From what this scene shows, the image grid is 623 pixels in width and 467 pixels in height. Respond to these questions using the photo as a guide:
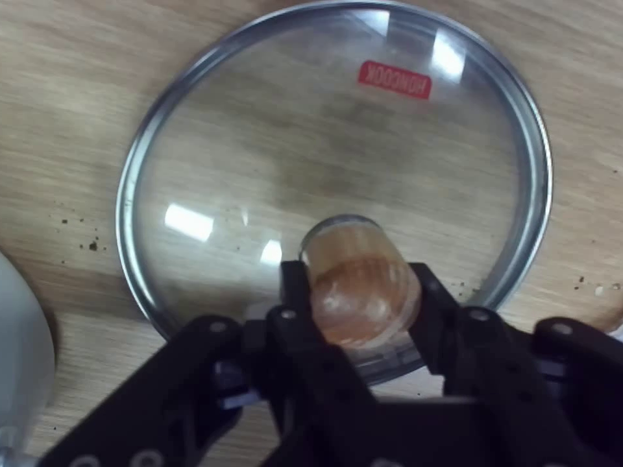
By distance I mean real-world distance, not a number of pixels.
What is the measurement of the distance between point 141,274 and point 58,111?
0.234 feet

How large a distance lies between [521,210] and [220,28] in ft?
0.467

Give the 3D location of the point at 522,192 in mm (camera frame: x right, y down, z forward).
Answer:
(87, -17, 207)

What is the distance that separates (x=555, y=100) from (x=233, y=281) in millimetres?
148

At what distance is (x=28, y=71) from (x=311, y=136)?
4.07 inches

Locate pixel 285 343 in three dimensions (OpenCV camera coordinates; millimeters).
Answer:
(-6, 25, 108)

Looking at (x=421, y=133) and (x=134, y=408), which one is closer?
(x=134, y=408)

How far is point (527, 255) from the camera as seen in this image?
21.6 centimetres

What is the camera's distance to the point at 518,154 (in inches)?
7.79

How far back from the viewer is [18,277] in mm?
184

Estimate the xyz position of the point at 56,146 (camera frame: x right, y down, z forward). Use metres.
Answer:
(-0.096, -0.033, 0.172)

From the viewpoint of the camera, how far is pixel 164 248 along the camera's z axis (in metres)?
0.195

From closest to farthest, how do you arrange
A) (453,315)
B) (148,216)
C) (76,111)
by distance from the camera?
(453,315) → (76,111) → (148,216)

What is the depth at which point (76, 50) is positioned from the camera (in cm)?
15.8

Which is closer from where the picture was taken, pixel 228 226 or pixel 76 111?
pixel 76 111

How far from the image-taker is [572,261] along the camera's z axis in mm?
228

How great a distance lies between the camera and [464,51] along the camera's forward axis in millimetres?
176

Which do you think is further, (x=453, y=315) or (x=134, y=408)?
(x=453, y=315)

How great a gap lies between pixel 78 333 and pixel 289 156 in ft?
0.414

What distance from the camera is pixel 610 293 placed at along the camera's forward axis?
0.785ft

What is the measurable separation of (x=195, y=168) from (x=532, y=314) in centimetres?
17.3

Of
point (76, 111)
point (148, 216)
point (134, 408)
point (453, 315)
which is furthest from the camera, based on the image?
point (148, 216)

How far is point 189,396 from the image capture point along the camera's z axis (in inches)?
3.72
